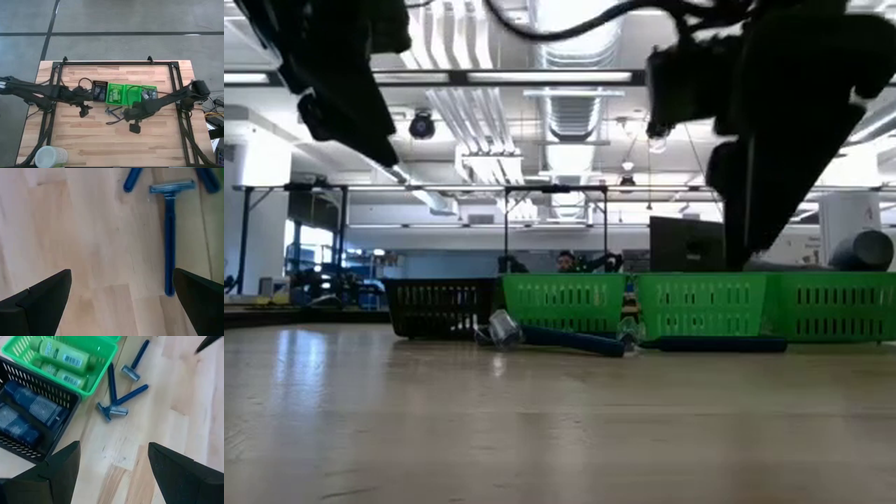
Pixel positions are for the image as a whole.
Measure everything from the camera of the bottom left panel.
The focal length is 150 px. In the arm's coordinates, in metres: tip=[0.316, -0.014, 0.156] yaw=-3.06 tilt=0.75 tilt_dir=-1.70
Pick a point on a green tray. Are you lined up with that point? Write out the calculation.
Green tray: at (85, 376)
Spot straight below the gripper: (90, 466)
Error right in the image ≈ -0.015 m
Error up in the image ≈ 0.155 m
Image right, in the arm's axes = (cos(yaw), sin(yaw)) = (cos(-3.06), sin(-3.06)) = (-0.997, -0.082)
Image up, in the arm's axes = (-sin(yaw), cos(yaw)) = (0.082, -0.997)
Move = error right · image right + error up · image up = -0.015 · (-0.997, -0.082) + 0.155 · (0.082, -0.997) = (0.028, -0.153) m
Target = tip + move = (0.316, -0.014) + (0.028, -0.153) = (0.344, -0.167) m
Distance to move = √(0.028² + (-0.153)²) = 0.156 m
Lined up (within 0.02 m)? 0.156 ≥ 0.02, so no
